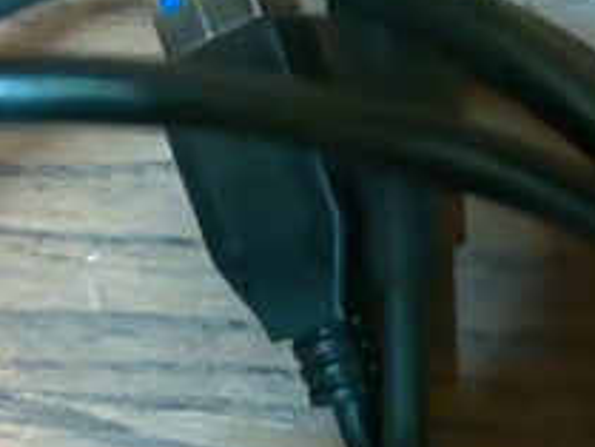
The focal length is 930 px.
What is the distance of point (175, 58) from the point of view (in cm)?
8.5

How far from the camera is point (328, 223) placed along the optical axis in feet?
0.27

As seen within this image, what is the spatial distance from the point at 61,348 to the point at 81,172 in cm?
1.9

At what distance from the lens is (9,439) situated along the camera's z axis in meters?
0.10

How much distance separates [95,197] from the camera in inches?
3.90

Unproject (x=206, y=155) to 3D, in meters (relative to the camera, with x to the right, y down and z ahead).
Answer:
(-0.008, -0.006, 0.082)

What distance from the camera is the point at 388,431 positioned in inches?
3.25

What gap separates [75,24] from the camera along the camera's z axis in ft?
0.32

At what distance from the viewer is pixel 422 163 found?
0.07m

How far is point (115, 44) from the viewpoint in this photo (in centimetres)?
9.7

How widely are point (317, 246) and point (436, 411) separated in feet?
0.08

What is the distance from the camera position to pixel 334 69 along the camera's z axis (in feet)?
0.26

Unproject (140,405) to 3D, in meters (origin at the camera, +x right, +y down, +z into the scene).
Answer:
(-0.016, 0.019, 0.101)

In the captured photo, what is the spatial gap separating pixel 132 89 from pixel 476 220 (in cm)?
3.8

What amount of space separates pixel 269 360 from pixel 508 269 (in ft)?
0.09

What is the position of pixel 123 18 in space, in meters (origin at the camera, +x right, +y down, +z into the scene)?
(-0.017, -0.021, 0.097)

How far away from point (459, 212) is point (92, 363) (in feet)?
0.14

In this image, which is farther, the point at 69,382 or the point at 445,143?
the point at 69,382

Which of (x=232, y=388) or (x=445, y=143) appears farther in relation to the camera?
(x=232, y=388)
